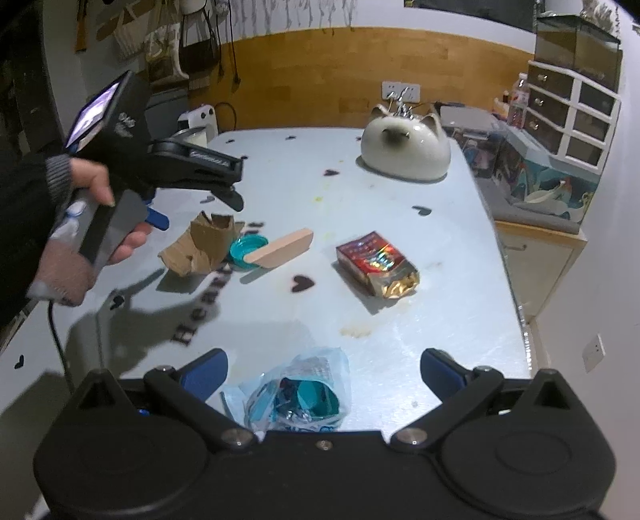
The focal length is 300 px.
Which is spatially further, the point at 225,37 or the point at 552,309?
the point at 225,37

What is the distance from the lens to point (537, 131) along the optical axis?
0.706 m

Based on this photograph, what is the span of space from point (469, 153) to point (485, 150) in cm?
6.4

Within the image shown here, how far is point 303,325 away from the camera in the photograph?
286 mm

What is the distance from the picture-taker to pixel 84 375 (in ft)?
0.782

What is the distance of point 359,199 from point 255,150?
357 mm

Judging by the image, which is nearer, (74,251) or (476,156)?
(74,251)

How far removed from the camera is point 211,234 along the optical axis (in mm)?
335

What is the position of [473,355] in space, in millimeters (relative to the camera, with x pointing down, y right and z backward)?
(72, 136, -247)

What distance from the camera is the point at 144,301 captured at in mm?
319

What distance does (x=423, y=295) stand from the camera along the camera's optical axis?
0.305 metres

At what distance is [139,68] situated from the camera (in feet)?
3.767

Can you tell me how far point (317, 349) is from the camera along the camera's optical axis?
0.264 meters

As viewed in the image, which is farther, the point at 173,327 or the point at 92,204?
the point at 173,327

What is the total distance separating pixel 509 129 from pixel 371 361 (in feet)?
3.241

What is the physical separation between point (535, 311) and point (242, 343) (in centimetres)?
122.1

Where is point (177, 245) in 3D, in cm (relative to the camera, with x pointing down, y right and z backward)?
(-4.1, -18.8, -34.1)
